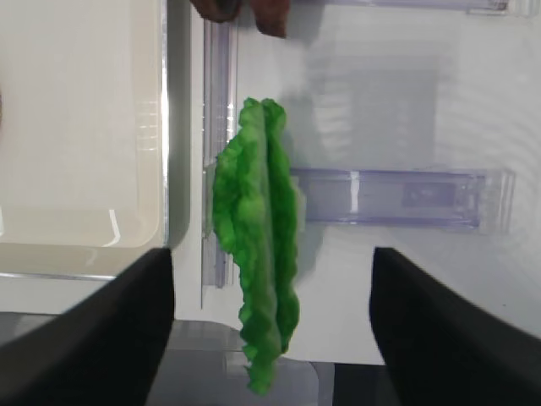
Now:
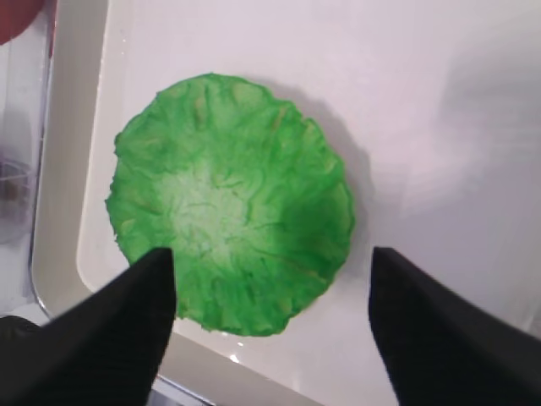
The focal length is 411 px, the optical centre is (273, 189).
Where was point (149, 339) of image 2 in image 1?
on the gripper
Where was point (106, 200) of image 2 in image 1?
out of view
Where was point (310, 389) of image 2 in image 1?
[39, 237]
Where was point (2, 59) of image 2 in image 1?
out of view
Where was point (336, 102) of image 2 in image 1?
out of view
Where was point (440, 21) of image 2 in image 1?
out of view
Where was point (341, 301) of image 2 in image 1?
[34, 150]
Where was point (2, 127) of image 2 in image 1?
out of view
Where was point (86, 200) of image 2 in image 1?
out of view
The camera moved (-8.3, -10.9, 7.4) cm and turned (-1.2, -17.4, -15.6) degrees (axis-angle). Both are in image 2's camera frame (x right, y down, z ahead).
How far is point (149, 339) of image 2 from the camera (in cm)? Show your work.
In image 1: it moves with the camera, so can't triangulate
Depth ≈ 10.0 cm
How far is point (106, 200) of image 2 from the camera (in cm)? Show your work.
In image 1: out of view, so can't triangulate
Depth ≈ 20.7 cm
